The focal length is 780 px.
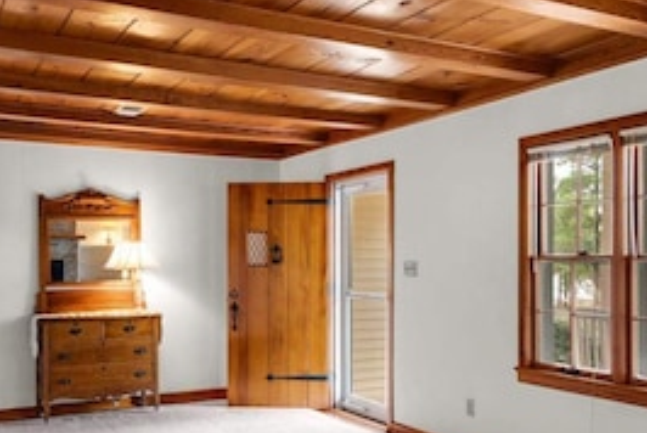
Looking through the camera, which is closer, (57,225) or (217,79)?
(217,79)

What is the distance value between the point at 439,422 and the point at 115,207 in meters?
3.29

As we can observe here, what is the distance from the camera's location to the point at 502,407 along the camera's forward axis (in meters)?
4.69

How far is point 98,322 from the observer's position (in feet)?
20.5

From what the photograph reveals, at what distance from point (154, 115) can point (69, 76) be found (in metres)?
1.07

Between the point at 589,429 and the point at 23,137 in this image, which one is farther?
the point at 23,137

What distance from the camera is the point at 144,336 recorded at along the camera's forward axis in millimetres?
6440

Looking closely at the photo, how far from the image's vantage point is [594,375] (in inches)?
164

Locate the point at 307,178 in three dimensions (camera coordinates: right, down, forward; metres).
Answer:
(-0.15, -0.33, 7.15)

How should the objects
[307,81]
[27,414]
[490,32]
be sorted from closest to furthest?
[490,32] < [307,81] < [27,414]

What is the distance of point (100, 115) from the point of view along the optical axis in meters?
5.76

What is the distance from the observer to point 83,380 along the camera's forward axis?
20.2ft

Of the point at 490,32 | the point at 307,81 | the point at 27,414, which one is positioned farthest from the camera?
the point at 27,414

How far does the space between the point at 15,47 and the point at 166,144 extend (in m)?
3.06

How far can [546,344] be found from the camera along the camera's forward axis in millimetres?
4502

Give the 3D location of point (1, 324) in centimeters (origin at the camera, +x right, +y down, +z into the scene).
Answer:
(-260, 88, 622)

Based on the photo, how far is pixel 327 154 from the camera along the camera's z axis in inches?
271

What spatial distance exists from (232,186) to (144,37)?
9.64ft

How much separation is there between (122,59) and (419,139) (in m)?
2.32

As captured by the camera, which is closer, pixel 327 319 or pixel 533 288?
pixel 533 288

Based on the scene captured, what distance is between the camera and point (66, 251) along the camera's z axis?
21.4 ft

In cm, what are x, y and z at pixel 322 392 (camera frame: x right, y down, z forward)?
(-2, 154, 671)

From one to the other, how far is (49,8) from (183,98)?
1760 millimetres
